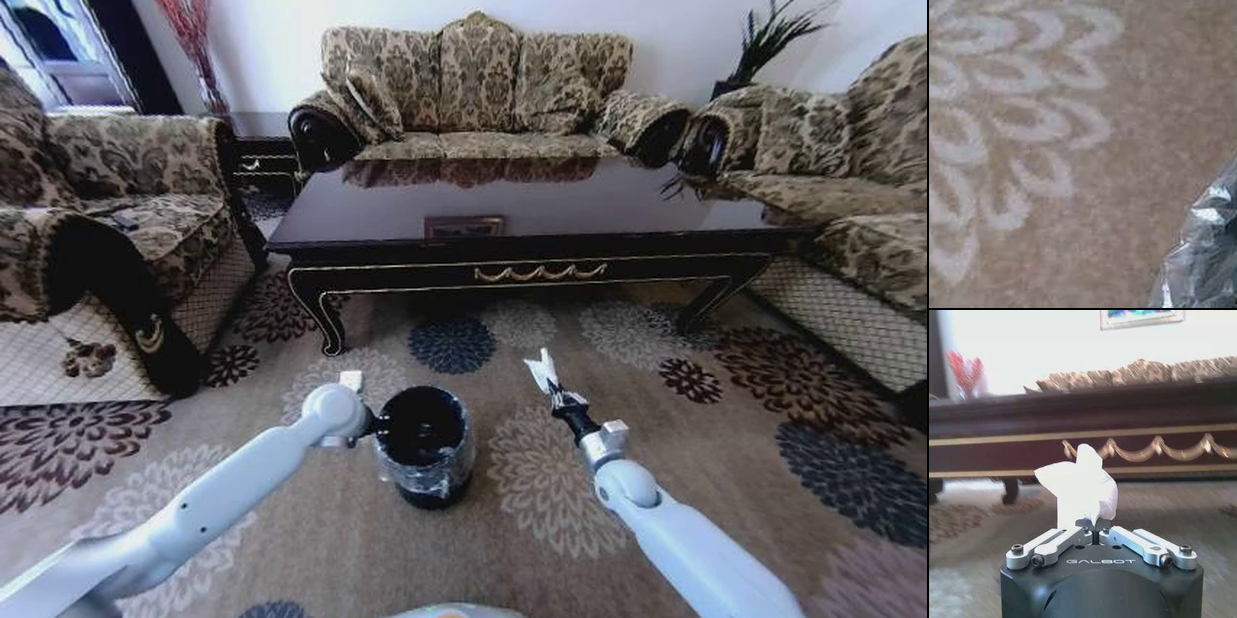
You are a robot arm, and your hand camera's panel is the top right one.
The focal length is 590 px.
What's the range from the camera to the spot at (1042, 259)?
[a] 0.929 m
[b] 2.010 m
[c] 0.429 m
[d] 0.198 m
c
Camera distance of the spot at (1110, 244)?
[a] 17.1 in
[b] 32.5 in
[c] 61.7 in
a
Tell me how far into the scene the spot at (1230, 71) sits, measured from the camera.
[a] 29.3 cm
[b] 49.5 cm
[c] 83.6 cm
b
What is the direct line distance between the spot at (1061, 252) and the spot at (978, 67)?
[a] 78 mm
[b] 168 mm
b
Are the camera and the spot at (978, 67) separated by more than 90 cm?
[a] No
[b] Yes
a
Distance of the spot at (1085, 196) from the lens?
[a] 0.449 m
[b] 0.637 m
a
